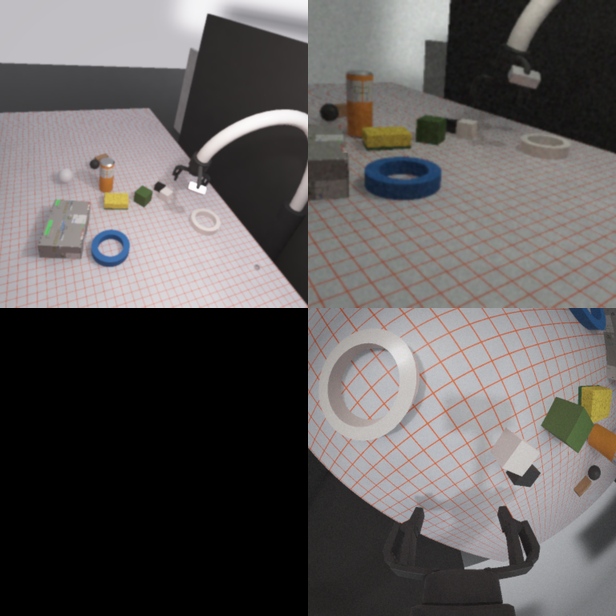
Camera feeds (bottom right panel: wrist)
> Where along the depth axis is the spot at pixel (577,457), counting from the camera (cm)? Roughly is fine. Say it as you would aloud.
Twenty-three centimetres
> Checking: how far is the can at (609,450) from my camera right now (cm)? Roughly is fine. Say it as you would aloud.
Fifteen centimetres
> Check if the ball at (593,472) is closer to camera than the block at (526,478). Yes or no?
No
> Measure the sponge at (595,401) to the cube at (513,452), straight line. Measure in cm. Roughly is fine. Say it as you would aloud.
Seventeen centimetres
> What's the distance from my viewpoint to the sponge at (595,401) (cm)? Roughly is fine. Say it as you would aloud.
Twelve centimetres
